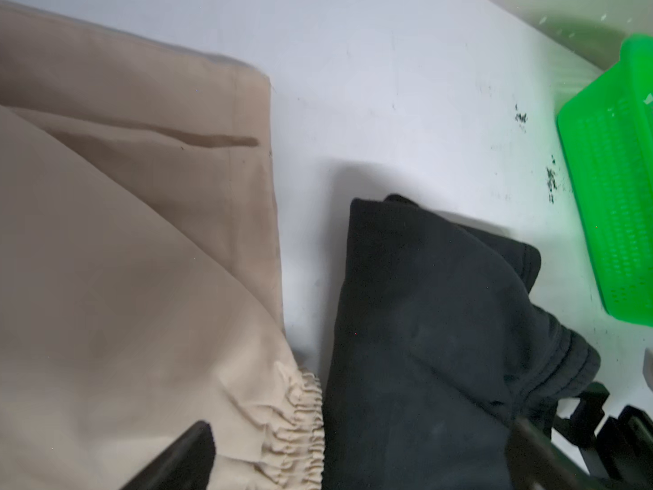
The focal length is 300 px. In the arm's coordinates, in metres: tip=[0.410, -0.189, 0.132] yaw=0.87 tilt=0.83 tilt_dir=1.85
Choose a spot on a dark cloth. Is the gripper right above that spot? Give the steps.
Dark cloth: pixel (451, 357)
Where the gripper would land: (261, 381)
Error right in the image ≈ 0.105 m
Error up in the image ≈ 0.012 m
Image right, in the arm's axes = (cos(yaw), sin(yaw)) = (cos(0.87), sin(0.87)) = (0.645, 0.764)
Image up, in the arm's axes = (-sin(yaw), cos(yaw)) = (-0.764, 0.645)
Move = error right × image right + error up × image up = 0.105 × (0.645, 0.764) + 0.012 × (-0.764, 0.645) = (0.059, 0.088) m
New position = tip + move = (0.410, -0.189) + (0.059, 0.088) = (0.469, -0.101) m
Distance to move = √(0.059² + 0.088²) = 0.106 m
Lined up (within 0.02 m)? 0.106 ≥ 0.02, so no
